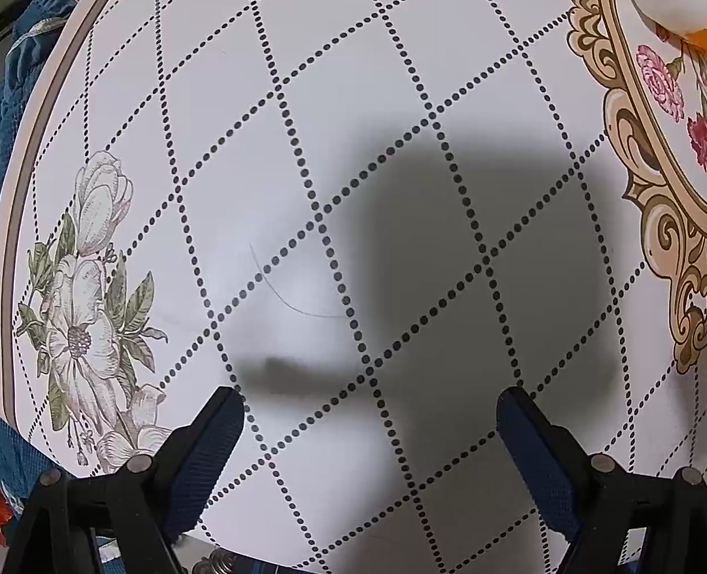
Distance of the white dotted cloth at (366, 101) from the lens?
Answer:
The camera is 149 mm from the white dotted cloth at (366, 101).
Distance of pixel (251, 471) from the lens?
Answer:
The camera is 161 mm from pixel (251, 471).
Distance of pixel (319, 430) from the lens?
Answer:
The camera is 157 mm from pixel (319, 430).
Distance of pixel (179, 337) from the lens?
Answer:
The camera is 160 mm from pixel (179, 337).
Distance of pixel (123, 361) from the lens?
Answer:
The camera is 164 mm from pixel (123, 361).
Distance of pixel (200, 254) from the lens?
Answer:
The camera is 158 mm from pixel (200, 254).
